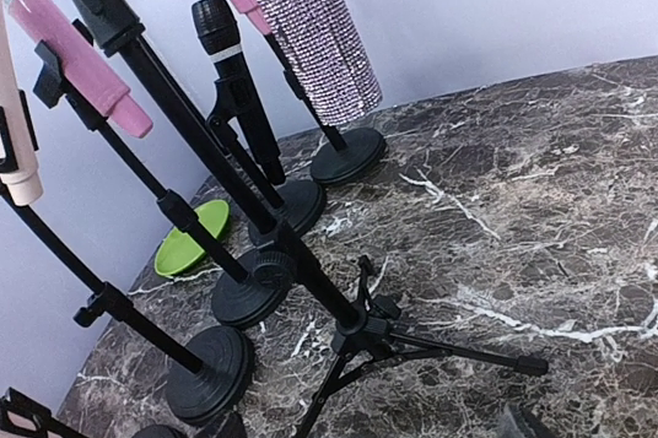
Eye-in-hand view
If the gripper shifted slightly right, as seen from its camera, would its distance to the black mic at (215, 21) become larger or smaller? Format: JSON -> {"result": "larger"}
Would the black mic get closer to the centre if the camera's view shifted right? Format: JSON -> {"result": "no"}
